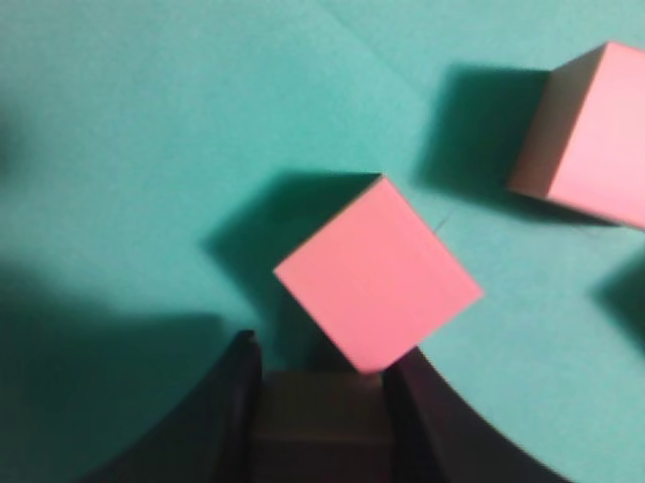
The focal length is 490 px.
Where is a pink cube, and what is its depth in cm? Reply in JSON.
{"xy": [379, 282], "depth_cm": 9.9}
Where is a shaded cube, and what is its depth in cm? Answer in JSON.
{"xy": [320, 428], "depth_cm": 9.4}
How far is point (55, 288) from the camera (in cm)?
14.1
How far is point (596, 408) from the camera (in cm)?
12.8
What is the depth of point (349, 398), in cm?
10.3
